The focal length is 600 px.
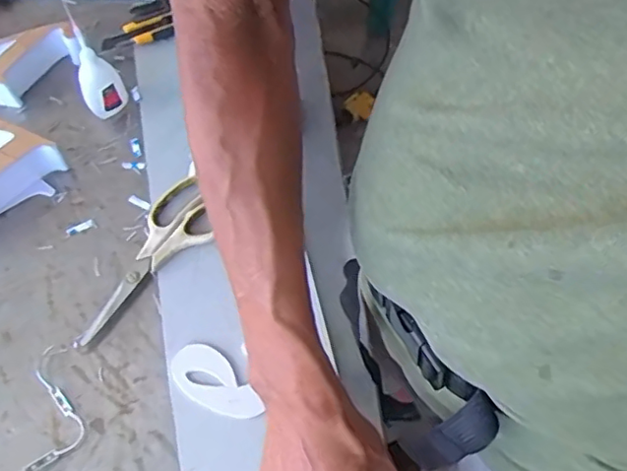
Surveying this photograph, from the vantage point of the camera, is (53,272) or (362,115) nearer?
(53,272)

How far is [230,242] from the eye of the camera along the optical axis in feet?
1.159

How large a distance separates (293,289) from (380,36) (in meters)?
1.497

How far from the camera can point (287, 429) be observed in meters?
0.350

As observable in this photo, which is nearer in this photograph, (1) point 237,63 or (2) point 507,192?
(2) point 507,192

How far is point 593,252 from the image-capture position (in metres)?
0.212

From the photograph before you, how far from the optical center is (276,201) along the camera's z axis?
344mm

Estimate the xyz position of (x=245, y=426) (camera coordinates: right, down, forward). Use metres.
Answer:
(-0.055, 0.153, 0.477)

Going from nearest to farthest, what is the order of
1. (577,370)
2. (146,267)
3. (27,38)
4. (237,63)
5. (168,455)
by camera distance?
(577,370) → (237,63) → (168,455) → (146,267) → (27,38)

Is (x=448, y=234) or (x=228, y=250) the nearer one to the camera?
(x=448, y=234)

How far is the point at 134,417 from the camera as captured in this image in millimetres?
486

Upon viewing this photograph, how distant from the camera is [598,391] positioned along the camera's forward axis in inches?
10.29

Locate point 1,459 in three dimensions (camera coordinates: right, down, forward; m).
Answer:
(-0.251, 0.180, 0.468)

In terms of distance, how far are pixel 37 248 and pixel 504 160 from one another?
1.524ft

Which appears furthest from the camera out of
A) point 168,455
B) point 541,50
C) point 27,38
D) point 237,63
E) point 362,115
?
point 362,115

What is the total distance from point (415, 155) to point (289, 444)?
18.2cm

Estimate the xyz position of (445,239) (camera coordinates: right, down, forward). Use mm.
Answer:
(59, 2, 273)

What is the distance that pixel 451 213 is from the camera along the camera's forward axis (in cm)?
28.2

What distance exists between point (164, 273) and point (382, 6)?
1.367 meters

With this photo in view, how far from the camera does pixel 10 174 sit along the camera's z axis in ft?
1.869

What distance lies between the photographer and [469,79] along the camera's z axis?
0.877 ft

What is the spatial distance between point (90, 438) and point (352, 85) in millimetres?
1367

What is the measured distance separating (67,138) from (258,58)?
37.1 cm
